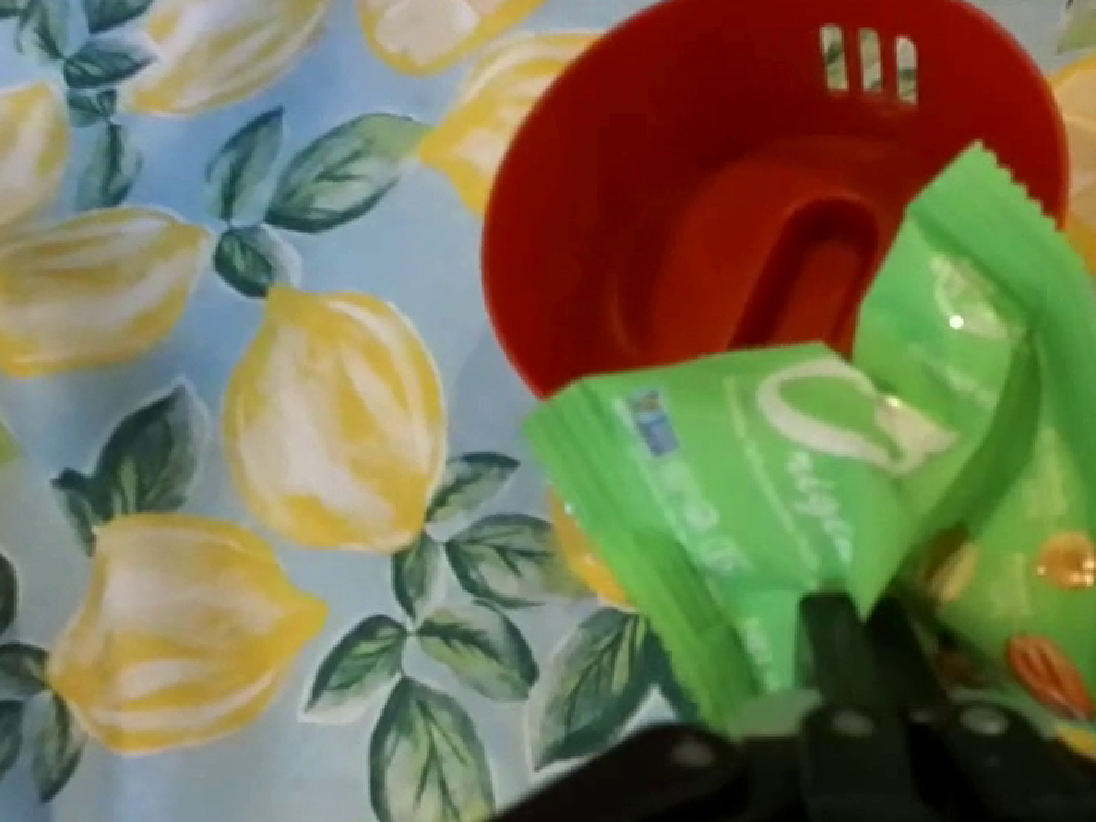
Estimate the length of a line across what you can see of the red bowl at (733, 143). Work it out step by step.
Physical span ≈ 12.1 cm
Opposite edges: (488, 207), (1061, 126)
Span in the image = √((1061 - 488)² + (207 - 126)²) = 579 px
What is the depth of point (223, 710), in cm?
31.1
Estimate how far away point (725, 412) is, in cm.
16.7
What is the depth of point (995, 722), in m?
0.13
